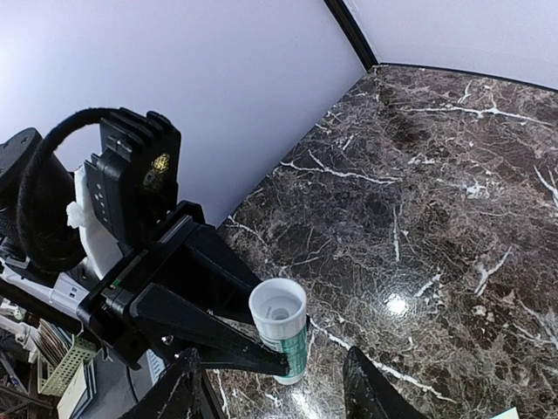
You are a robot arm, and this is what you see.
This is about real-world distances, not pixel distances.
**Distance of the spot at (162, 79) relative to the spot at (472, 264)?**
They're about 22.9 inches apart.

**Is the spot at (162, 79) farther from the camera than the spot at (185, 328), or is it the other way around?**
the spot at (162, 79)

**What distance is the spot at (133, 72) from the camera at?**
18.9 inches from the camera.

